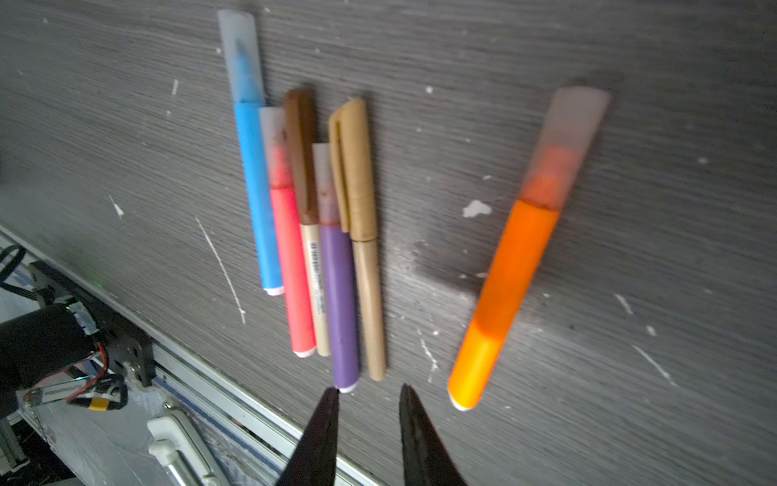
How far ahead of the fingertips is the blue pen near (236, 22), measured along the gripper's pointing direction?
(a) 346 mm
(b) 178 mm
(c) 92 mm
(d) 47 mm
c
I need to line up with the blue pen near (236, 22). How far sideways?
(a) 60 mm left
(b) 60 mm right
a
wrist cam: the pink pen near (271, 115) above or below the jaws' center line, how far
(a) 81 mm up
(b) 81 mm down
a
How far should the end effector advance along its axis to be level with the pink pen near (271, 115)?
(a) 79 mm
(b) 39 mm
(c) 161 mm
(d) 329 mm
a
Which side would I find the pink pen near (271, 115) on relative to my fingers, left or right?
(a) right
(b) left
b
